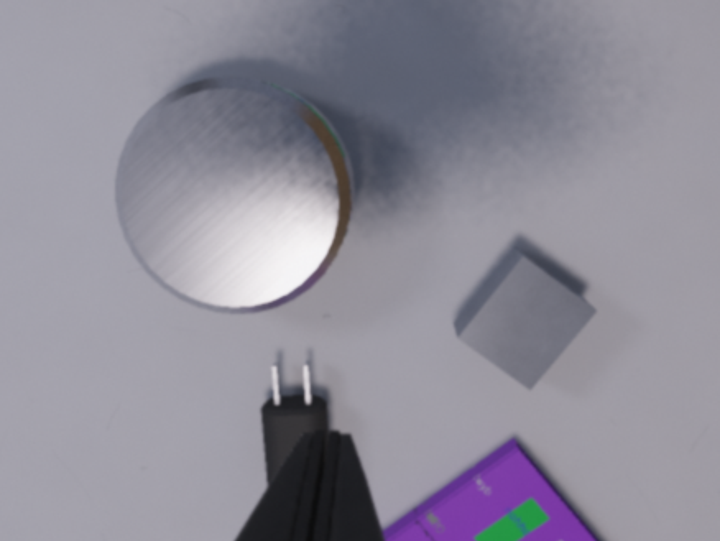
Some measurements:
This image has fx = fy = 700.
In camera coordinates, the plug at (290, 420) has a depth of 0.281 meters.
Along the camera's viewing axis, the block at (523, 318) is 0.266 meters out.
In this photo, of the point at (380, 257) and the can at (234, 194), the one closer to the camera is the can at (234, 194).
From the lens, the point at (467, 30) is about 0.263 meters away.
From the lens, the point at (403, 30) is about 0.264 meters away.
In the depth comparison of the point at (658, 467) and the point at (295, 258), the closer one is the point at (295, 258).
